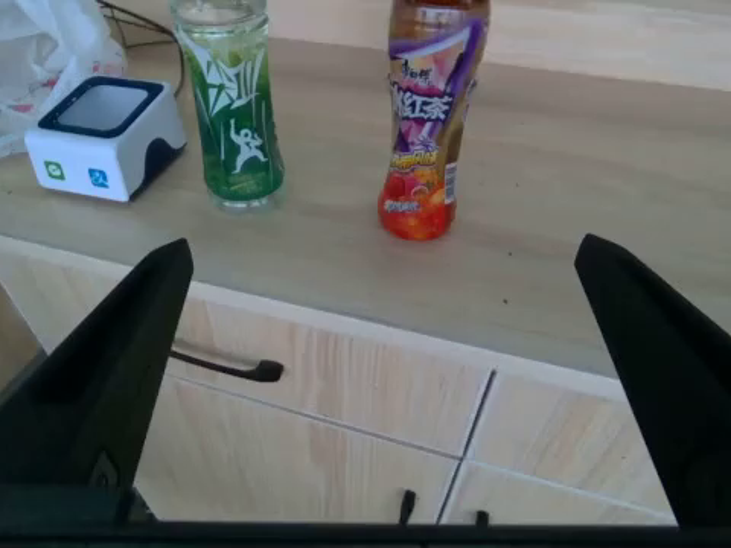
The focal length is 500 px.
depth at pixel (716, 197): 464 millimeters.
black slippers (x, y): Can't see any black slippers.
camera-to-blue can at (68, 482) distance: Not in frame.
can see the counter: Yes.
